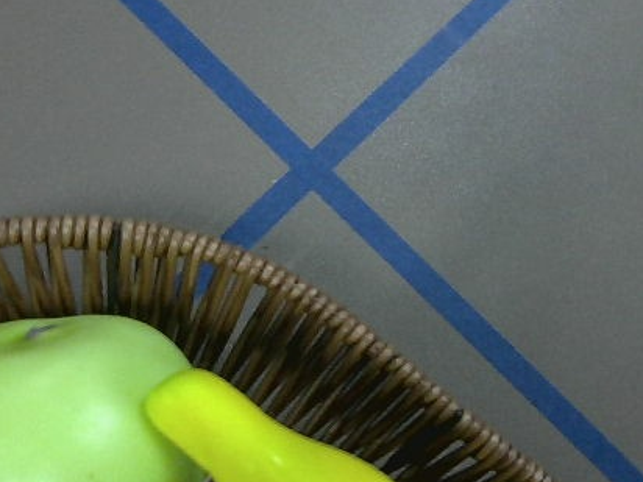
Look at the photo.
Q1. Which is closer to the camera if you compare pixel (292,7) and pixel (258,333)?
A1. pixel (258,333)

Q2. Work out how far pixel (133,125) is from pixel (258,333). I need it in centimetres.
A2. 8.5 centimeters

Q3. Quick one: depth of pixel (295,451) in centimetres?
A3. 13.1 centimeters

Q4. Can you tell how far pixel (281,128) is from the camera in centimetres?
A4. 24.6 centimeters

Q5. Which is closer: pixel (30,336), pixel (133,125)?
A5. pixel (30,336)

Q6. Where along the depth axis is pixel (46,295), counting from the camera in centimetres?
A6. 19.2 centimeters

